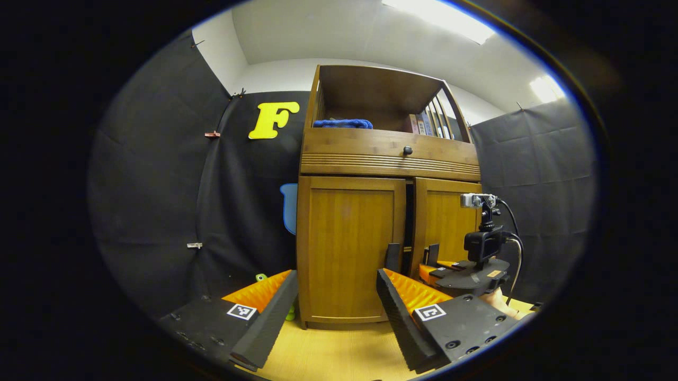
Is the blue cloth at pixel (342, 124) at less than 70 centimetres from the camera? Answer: Yes.
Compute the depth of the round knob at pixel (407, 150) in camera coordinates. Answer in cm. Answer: The camera is 42.3 centimetres from the round knob at pixel (407, 150).
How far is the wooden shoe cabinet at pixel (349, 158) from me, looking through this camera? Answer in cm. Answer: 44.1 centimetres or so.
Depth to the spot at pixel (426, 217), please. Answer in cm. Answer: It's about 39.3 centimetres away.
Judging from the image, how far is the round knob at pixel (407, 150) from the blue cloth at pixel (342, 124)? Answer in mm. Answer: About 225 millimetres apart.
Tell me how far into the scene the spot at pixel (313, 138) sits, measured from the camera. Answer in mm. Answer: About 458 millimetres from the camera.
